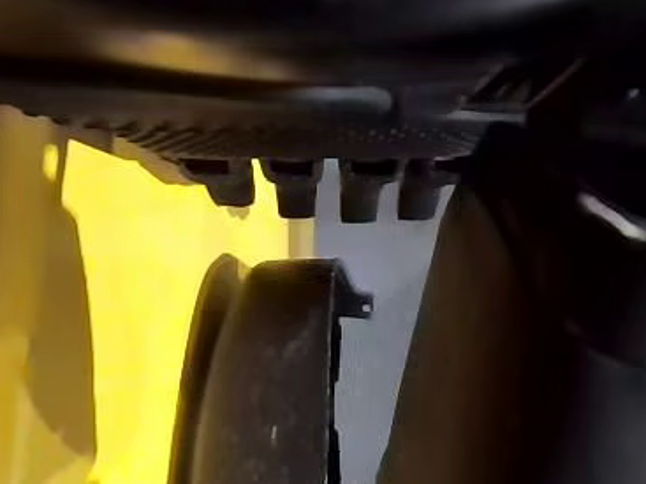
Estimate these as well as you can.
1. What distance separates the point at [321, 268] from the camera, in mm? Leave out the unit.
168
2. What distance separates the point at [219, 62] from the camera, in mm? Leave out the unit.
47
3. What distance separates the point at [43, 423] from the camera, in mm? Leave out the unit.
90
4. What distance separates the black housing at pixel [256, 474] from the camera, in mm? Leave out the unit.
142
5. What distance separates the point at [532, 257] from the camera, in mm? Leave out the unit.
53
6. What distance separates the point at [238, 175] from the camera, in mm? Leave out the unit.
121
